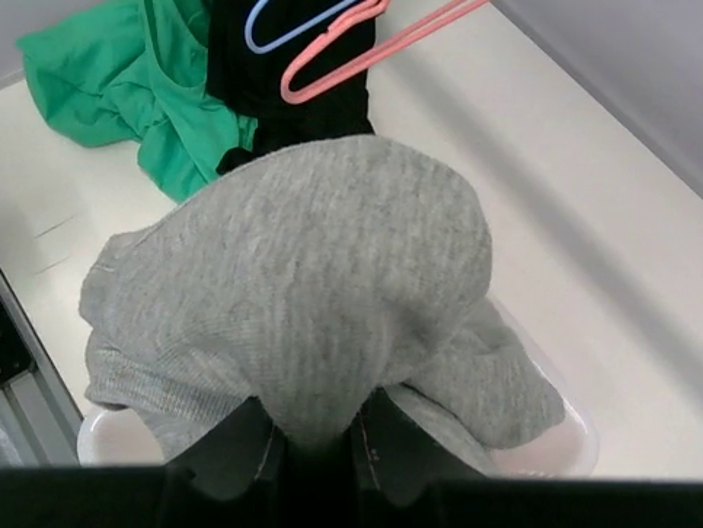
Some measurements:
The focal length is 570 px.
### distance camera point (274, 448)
approximately 82 millimeters

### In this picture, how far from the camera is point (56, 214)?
approximately 609 millimeters

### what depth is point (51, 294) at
approximately 569 millimeters

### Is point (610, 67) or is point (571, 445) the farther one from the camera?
point (610, 67)

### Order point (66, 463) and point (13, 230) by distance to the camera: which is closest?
point (66, 463)

